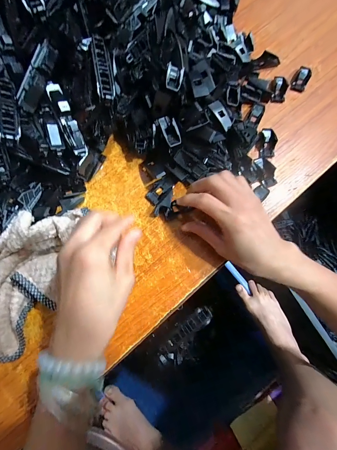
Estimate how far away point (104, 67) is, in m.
0.252
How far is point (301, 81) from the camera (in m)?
0.333
